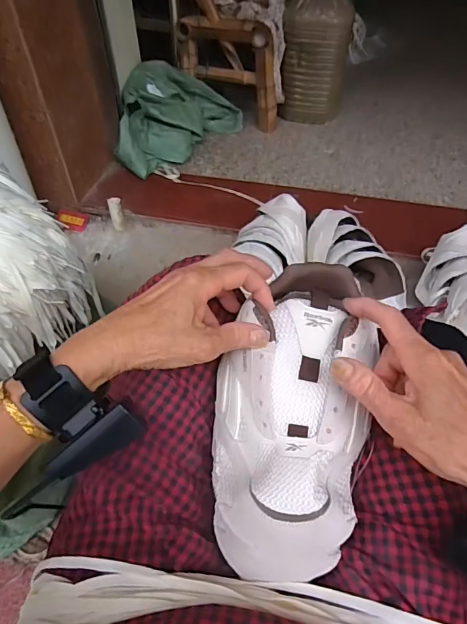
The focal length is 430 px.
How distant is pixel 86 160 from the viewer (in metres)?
1.11

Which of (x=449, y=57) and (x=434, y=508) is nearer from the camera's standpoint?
(x=434, y=508)

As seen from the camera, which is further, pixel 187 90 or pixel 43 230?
pixel 187 90

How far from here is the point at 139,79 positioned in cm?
125.8

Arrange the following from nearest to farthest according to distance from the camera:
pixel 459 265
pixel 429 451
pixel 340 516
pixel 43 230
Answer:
pixel 429 451
pixel 340 516
pixel 43 230
pixel 459 265

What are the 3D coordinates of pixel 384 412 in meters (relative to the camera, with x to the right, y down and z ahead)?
(0.101, 0.067, 0.288)

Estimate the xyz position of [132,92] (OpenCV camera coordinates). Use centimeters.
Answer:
(-28.3, -61.3, 120.3)

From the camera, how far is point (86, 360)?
0.955 ft

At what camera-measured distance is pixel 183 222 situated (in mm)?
1063

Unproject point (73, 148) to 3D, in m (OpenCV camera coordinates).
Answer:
(-0.391, -0.397, 1.050)

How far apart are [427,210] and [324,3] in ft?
2.06

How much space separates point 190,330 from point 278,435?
0.11 m

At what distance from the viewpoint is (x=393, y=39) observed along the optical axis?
1.79 metres

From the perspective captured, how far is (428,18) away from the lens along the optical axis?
6.326ft

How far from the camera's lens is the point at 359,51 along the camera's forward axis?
1697 millimetres

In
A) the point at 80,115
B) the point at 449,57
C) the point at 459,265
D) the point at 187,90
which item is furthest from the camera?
the point at 449,57

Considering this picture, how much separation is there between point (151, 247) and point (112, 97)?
1.385ft

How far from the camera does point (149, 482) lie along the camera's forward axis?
36.3cm

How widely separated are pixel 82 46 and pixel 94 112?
0.14 m

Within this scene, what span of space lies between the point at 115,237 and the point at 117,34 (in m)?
0.57

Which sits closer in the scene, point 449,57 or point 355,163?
point 355,163

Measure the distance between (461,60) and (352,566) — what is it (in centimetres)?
194.0

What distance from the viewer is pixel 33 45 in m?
0.86
